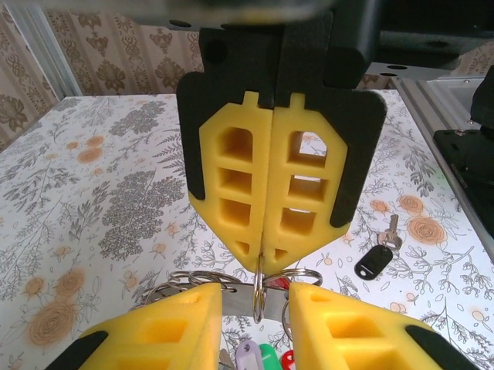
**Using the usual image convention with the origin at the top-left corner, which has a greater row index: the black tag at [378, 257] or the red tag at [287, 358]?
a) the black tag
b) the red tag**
b)

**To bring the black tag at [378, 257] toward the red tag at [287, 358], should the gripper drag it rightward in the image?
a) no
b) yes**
a)

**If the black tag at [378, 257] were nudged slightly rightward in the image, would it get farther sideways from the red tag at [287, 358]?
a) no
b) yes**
b)

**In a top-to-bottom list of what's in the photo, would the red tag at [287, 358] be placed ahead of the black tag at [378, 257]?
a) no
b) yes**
a)

